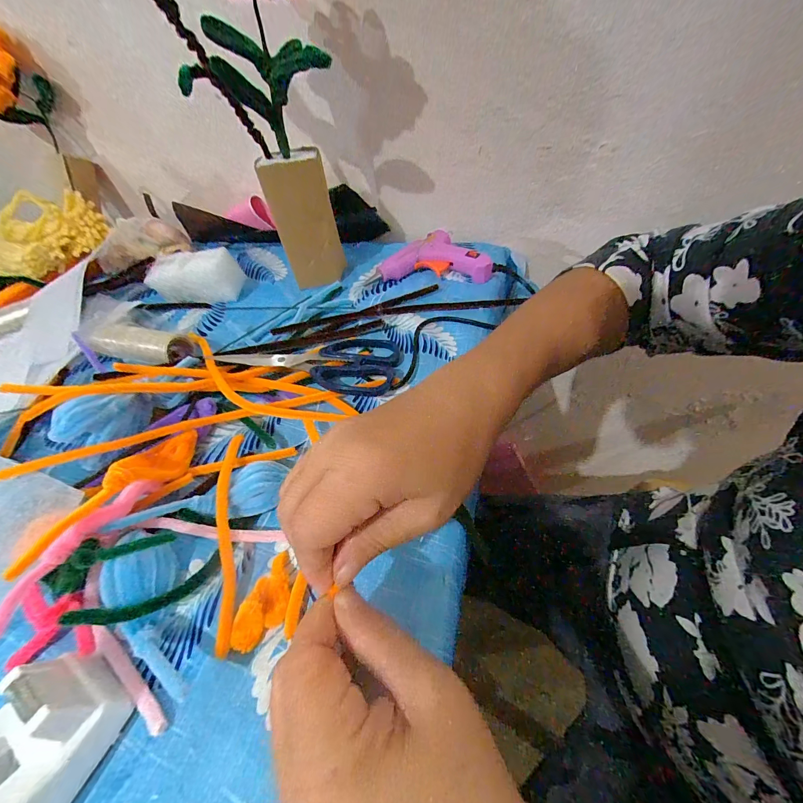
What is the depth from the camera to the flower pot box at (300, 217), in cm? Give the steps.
Edge pixels: (291, 151), (325, 285)
True size parallel to the image plane: about 16.2 cm
Size in the image = sqrt((325 - 291)^2 + (285 - 151)^2) = 138 px
Focal length: about 350 px
Distance = focal length * true size / size in the image = 350 * 16.2 / 138 = 41.1 cm
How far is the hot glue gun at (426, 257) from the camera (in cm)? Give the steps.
Edge pixels: (377, 266), (493, 270)
True size parallel to the image plane: about 13.8 cm
Size in the image = sqrt((493 - 377)^2 + (270 - 266)^2) = 116 px
Distance = focal length * true size / size in the image = 350 * 13.8 / 116 = 41.6 cm
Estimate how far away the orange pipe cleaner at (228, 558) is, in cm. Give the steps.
Edge pixels: (230, 442), (220, 657)
True size parallel to the image plane: about 14.3 cm
Size in the image = sqrt((230 - 220)^2 + (657 - 442)^2) = 215 px
Distance = focal length * true size / size in the image = 350 * 14.3 / 215 = 23.3 cm
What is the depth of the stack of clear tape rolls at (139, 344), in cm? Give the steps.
Edge pixels: (86, 334), (194, 356)
True size parallel to the image plane: about 12.0 cm
Size in the image = sqrt((194 - 86)^2 + (356 - 334)^2) = 110 px
Distance = focal length * true size / size in the image = 350 * 12.0 / 110 = 38.2 cm
